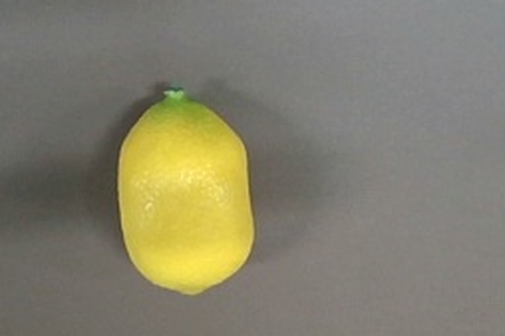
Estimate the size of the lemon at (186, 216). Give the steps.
True size ≈ 8.9 cm
Edges: (173, 90), (194, 292)
Size in pixels = √((194 − 173)² + (292 − 90)²) = 203 px
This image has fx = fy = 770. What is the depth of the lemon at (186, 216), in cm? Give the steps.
Depth = focal length × true size / size in pixels = 770 × 8.9 / 203 = 33.8 cm
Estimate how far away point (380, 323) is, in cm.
39.6
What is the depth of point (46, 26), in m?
0.348
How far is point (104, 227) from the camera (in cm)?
37.7
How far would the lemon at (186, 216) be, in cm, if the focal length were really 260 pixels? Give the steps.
Depth = focal length × true size / size in pixels = 260 × 8.9 / 203 = 11.4 cm
